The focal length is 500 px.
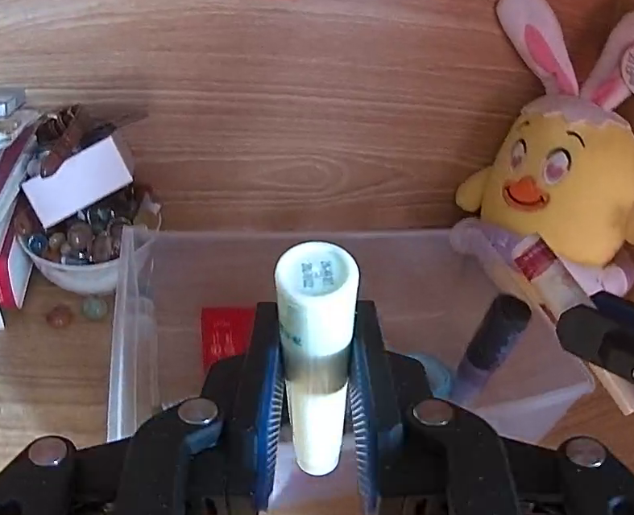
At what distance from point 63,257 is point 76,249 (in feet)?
0.035

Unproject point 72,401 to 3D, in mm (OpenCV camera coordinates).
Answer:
(-151, 94, 274)

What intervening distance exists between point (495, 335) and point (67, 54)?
34.6cm

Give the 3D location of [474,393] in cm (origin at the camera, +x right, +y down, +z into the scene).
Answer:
(10.1, 9.1, 30.3)

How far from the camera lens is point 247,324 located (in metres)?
0.314

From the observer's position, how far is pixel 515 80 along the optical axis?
41.9cm

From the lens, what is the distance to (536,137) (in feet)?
1.212

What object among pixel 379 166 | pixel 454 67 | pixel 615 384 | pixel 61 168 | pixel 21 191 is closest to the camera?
pixel 615 384

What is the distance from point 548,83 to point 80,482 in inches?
17.79

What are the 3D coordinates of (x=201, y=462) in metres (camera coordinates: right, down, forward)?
(-0.019, 0.034, 0.075)

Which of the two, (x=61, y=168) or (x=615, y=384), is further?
(x=61, y=168)

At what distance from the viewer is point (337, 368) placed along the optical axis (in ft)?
0.369

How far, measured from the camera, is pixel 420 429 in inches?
3.07

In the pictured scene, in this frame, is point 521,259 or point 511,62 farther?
point 511,62

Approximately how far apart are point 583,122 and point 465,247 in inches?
5.58

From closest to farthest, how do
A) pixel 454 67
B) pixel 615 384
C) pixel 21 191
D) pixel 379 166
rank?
1. pixel 615 384
2. pixel 21 191
3. pixel 454 67
4. pixel 379 166

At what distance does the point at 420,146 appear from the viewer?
0.440 meters

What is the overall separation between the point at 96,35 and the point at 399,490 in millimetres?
350

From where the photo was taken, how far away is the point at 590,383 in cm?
25.2

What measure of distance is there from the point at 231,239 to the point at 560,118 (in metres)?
0.273

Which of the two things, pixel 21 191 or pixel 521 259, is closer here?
pixel 521 259

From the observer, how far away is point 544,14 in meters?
0.348

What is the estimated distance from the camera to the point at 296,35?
34.8 centimetres
